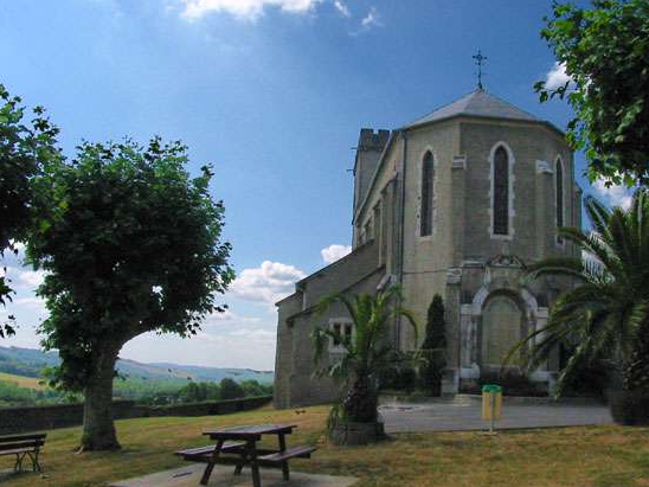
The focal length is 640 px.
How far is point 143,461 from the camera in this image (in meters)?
13.3

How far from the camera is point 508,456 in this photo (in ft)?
39.7

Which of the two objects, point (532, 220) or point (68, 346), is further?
point (532, 220)

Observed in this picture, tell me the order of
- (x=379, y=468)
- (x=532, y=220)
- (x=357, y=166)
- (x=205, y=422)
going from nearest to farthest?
(x=379, y=468), (x=205, y=422), (x=532, y=220), (x=357, y=166)

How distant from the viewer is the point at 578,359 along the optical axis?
51.9ft

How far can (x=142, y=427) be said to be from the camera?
78.6ft

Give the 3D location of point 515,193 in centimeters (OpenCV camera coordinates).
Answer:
(908, -236, 3035)

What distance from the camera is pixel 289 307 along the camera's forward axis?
37080 millimetres

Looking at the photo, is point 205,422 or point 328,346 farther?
point 328,346

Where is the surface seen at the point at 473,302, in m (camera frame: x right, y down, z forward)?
(6.49, 2.58, 27.89)

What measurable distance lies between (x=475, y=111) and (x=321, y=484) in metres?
24.5

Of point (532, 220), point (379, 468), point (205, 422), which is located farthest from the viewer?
point (532, 220)

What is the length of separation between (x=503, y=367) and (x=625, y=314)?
11374mm

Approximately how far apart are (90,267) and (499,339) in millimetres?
18542

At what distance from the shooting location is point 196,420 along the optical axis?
87.2 ft

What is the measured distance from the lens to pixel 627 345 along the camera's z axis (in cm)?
1524

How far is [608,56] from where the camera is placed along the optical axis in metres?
7.75

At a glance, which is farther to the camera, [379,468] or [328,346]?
[328,346]

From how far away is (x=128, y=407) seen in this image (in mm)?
32801

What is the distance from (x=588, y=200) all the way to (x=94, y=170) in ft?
42.3

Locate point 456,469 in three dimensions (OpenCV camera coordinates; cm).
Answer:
(230, 393, 1110)

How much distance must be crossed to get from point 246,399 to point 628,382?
26.6m

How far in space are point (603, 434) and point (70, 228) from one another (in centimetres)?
1335
